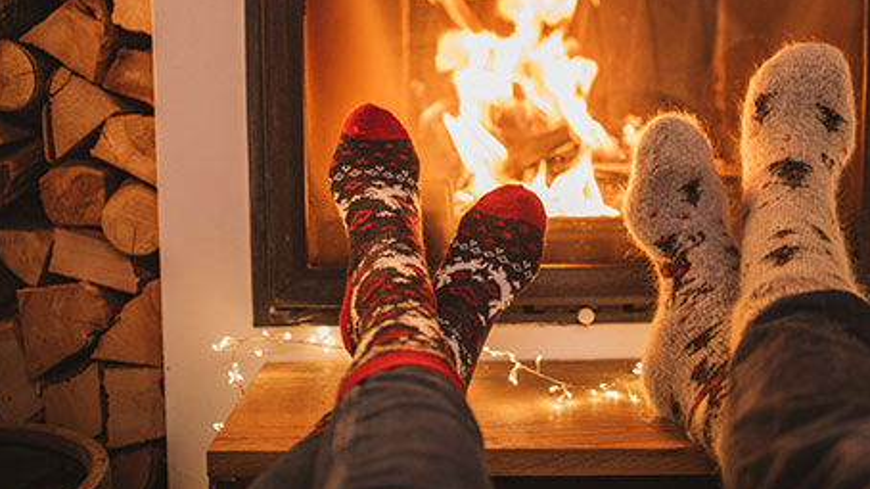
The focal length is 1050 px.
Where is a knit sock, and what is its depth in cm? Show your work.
Pixel: (685, 271)
Endpoints: (669, 114), (711, 451)
Span in the image = sqrt((711 - 669)**2 + (451 - 114)**2) = 340 px
True span ~ 31.4 cm
Depth = focal length * true span / span in the image = 1050 * 31.4 / 340 = 97.0 cm
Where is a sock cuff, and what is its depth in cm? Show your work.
Pixel: (397, 363)
Endpoints: (343, 378), (451, 365)
Span in the image = sqrt((451 - 343)**2 + (378 - 365)**2) = 109 px
True span ~ 7.1 cm
Depth = focal length * true span / span in the image = 1050 * 7.1 / 109 = 68.4 cm
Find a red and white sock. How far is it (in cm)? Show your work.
Pixel: (384, 254)
Endpoints: (368, 104), (399, 365)
Span in the image = sqrt((399 - 368)**2 + (365 - 104)**2) = 263 px
True span ~ 23.2 cm
Depth = focal length * true span / span in the image = 1050 * 23.2 / 263 = 92.6 cm
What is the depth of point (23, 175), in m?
1.07
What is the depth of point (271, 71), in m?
1.00
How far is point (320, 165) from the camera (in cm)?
106.3
